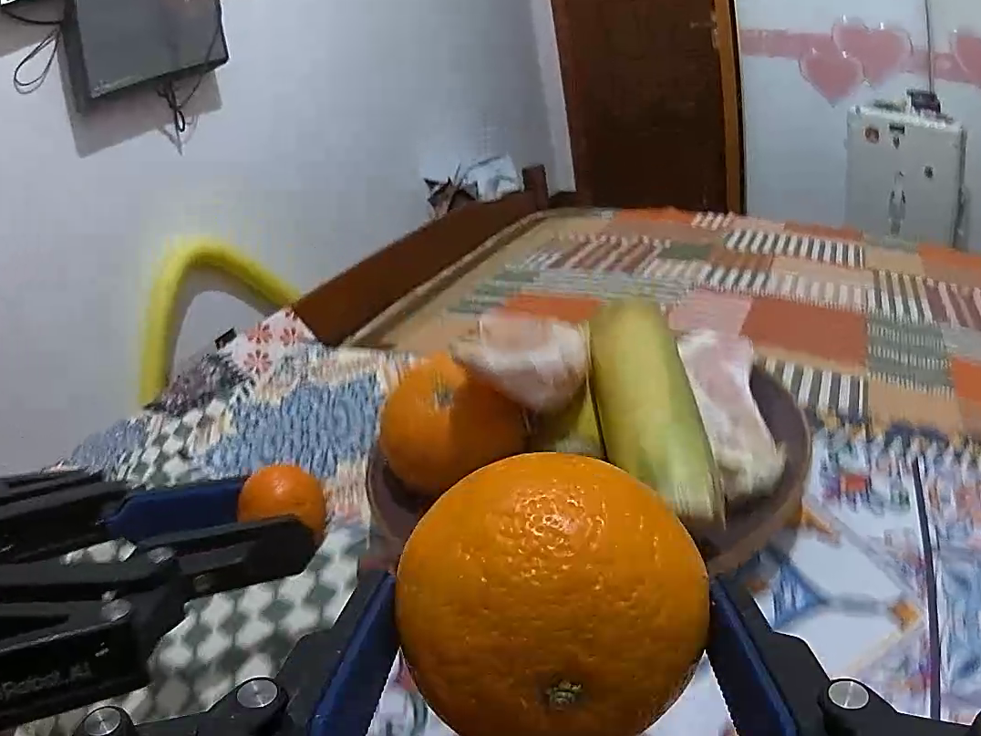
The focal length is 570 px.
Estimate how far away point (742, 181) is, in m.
1.83
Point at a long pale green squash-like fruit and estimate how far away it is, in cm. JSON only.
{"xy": [652, 426], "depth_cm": 18.9}
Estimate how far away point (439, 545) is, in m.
0.10
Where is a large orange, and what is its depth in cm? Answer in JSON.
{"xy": [551, 582], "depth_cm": 9.0}
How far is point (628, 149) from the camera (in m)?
2.46
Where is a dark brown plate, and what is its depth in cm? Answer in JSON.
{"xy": [753, 521], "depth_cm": 19.0}
